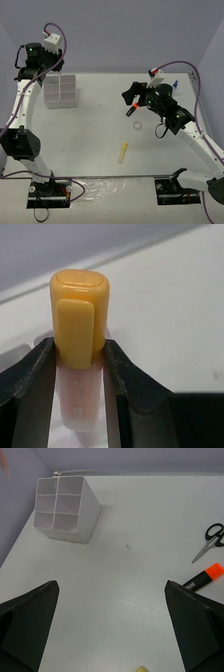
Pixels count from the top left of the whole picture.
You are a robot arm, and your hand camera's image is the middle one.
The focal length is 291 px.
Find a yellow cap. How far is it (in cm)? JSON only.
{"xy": [78, 323], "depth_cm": 11.8}
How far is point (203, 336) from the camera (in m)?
0.476
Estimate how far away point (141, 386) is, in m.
0.085
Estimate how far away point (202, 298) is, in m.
0.500
